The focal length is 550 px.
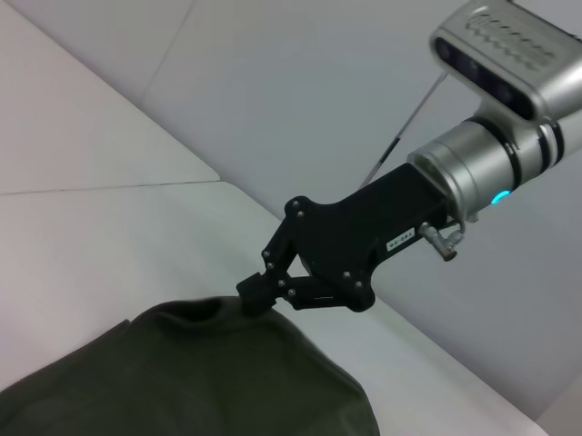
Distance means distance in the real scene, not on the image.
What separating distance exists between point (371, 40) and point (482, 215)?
0.275 m

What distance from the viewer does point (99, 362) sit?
32.8cm

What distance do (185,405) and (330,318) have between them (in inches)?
12.36

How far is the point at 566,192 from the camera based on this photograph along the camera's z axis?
0.691 metres

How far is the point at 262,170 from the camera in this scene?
817 mm

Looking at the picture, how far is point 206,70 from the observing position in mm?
826

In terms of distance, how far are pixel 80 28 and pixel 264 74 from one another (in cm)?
31.9

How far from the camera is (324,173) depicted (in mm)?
788

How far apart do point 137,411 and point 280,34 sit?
23.99 inches

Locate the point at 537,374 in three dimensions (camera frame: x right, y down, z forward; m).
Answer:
(0.331, 0.202, 0.732)

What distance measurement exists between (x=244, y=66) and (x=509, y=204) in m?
0.412

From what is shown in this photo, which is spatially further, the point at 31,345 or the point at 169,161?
the point at 169,161

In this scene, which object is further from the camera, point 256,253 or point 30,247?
point 256,253

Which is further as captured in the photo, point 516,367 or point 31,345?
point 516,367

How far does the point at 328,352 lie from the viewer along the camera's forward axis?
0.545 metres

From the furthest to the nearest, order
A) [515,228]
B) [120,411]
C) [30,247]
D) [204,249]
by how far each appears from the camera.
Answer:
[515,228] > [204,249] > [30,247] > [120,411]

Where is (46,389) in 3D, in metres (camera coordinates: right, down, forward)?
(-0.127, 0.090, 0.299)

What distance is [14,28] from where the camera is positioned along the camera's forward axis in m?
0.833

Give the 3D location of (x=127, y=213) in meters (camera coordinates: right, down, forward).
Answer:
(-0.154, -0.007, 0.546)

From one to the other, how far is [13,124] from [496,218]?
0.576 meters

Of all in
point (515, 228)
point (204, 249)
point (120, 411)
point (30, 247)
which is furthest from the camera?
point (515, 228)

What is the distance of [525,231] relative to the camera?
2.336 feet

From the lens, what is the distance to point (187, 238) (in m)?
0.579
